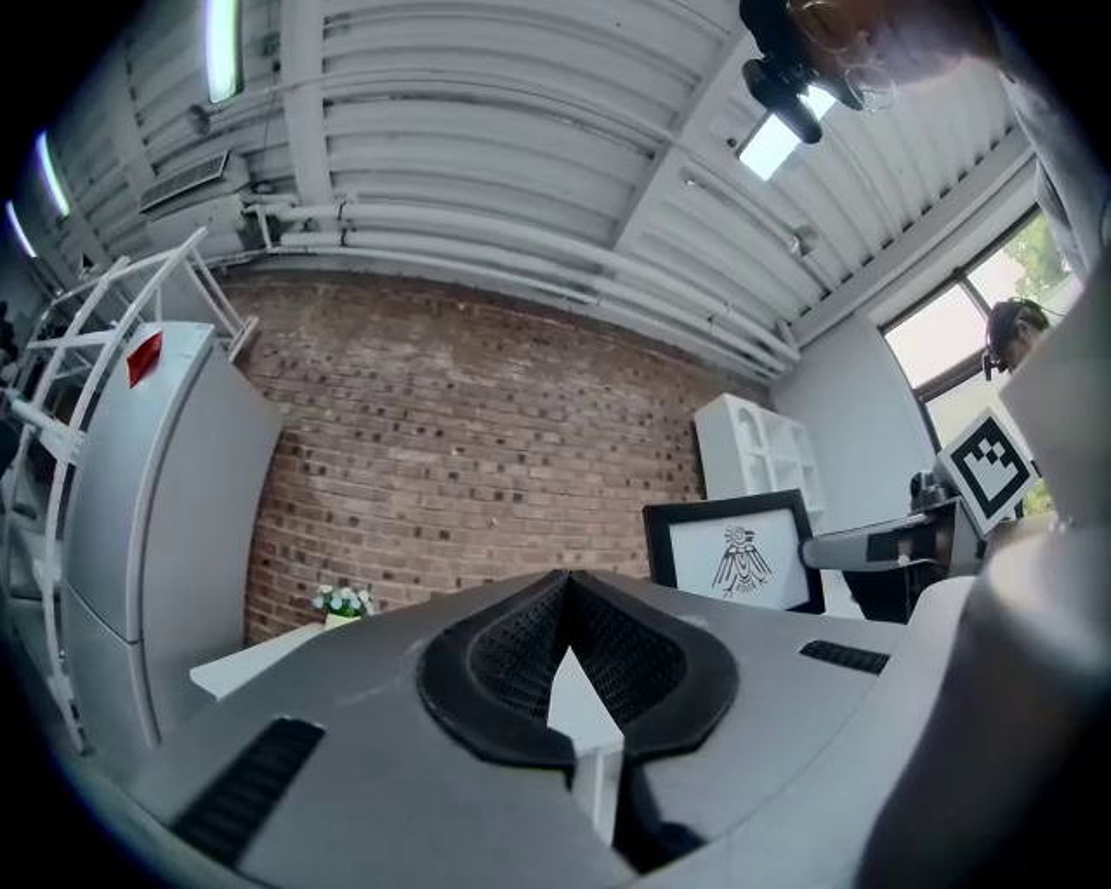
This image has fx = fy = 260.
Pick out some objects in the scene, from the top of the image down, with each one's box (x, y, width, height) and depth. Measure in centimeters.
- white shelf unit: [694, 394, 132, 139]; 119.1 cm
- black framed picture: [642, 490, 183, 123]; 16.8 cm

